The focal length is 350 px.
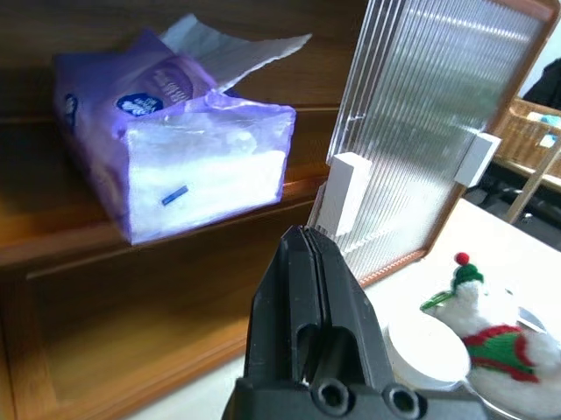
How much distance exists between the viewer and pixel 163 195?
16.3cm

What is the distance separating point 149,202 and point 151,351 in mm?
194

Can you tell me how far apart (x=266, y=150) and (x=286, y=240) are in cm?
10.5

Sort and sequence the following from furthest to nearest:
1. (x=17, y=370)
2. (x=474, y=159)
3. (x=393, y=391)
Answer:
(x=474, y=159) > (x=17, y=370) > (x=393, y=391)

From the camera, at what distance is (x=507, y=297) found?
35.3 cm

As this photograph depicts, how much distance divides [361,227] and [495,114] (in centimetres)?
21.2

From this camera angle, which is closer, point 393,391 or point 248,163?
point 393,391

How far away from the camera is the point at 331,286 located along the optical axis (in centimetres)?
7.6

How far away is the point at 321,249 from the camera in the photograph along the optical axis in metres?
0.089

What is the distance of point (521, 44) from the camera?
0.331 m

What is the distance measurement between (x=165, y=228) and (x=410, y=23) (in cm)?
20.1

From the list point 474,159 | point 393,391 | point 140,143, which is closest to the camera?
point 393,391

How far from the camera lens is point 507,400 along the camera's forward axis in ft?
0.966

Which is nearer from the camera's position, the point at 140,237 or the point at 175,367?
the point at 140,237

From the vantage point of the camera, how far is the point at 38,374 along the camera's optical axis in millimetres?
258

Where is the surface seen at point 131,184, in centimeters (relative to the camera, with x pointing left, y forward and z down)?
(6.6, 15.2, -1.2)

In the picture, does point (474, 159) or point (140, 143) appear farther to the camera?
point (474, 159)

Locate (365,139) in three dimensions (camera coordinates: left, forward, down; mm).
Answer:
(-64, 256, -53)

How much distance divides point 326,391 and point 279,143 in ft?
0.499

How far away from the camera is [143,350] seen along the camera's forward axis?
0.975ft

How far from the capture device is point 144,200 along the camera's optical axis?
0.520 feet

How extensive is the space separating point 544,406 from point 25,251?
0.388m

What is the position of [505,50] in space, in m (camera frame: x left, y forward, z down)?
(-0.212, 0.320, -0.152)
